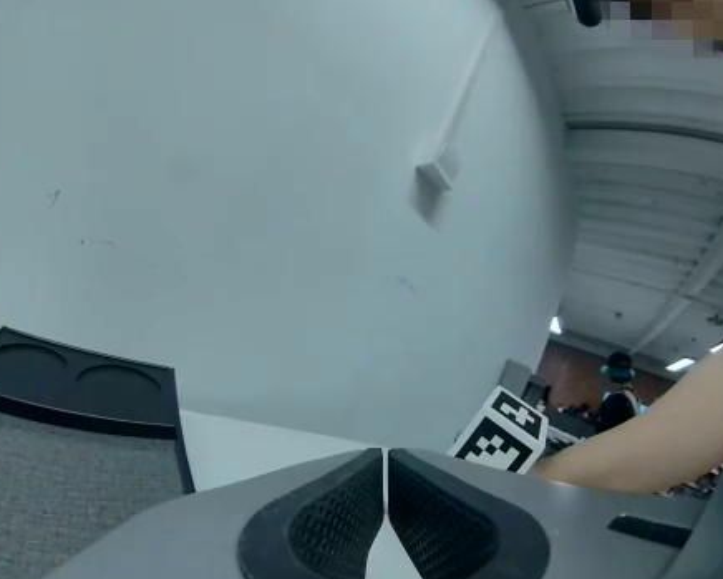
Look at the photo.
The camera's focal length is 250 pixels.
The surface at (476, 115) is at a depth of 61 centimetres.
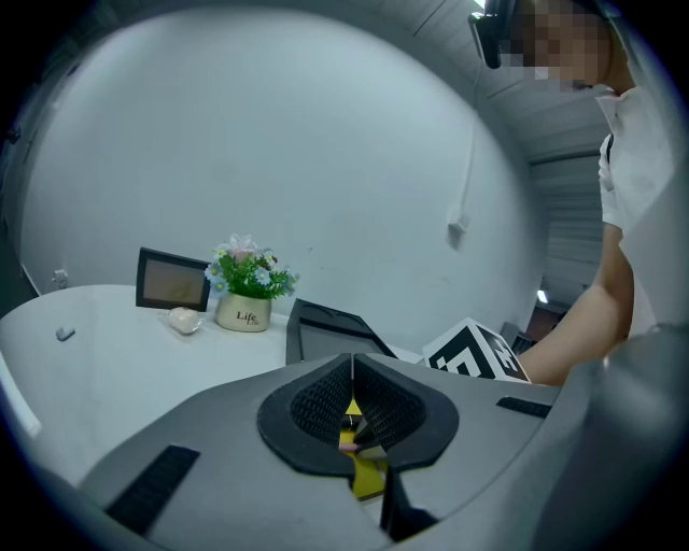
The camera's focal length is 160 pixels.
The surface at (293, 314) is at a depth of 37 centimetres.
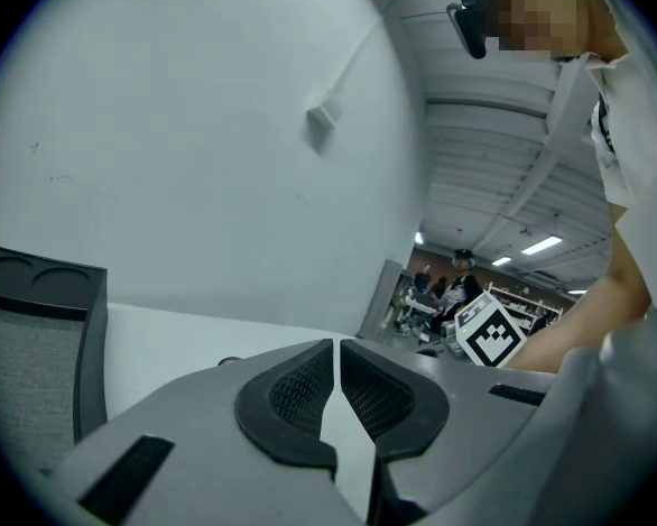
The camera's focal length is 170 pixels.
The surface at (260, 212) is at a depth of 39 centimetres.
